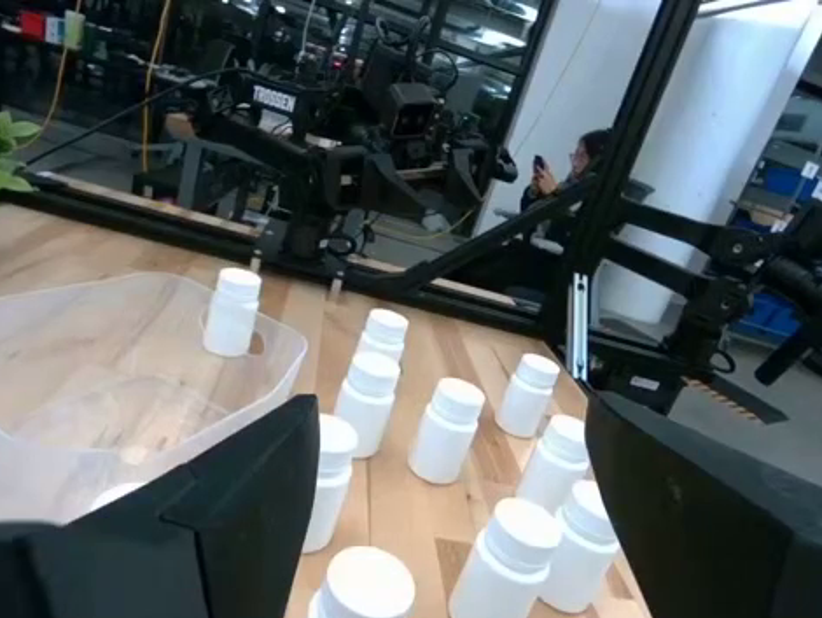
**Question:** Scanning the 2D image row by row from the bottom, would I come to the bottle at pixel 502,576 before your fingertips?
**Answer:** Yes

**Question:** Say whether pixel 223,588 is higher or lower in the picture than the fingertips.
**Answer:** Lower

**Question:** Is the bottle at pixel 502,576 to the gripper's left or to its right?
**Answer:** Right

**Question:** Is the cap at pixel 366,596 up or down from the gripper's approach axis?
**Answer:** Down

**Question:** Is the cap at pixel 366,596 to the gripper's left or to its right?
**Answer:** Left

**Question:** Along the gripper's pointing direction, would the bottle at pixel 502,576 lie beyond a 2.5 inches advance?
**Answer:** Yes

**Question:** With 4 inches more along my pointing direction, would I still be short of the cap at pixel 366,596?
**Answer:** No

